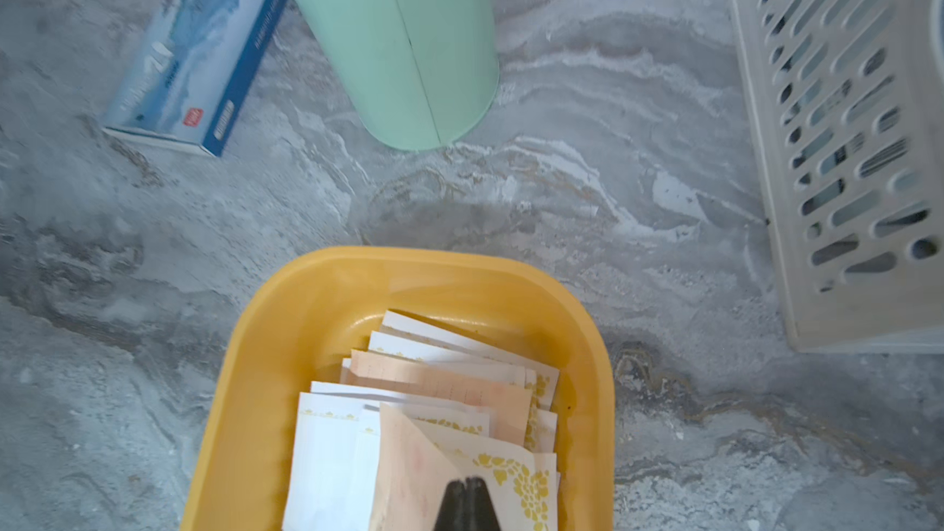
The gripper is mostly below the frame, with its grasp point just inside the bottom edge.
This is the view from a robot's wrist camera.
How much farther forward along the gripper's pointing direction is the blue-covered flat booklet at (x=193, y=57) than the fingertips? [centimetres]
Roughly 27.0 centimetres.
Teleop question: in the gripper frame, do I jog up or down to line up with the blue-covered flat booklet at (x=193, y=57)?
Up.
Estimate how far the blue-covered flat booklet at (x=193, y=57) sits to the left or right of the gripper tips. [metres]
0.220 metres left.
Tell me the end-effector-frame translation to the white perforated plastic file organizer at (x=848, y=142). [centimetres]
16.5 centimetres right, 7.2 centimetres up, 10.8 centimetres forward.
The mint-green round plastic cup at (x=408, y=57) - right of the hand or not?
No.
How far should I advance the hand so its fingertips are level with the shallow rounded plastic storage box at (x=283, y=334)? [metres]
Roughly 0.091 metres.
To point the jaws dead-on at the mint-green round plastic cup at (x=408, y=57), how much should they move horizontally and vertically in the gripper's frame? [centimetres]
3.3 centimetres left, 10.6 centimetres up.
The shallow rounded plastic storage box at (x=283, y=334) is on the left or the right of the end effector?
Left.
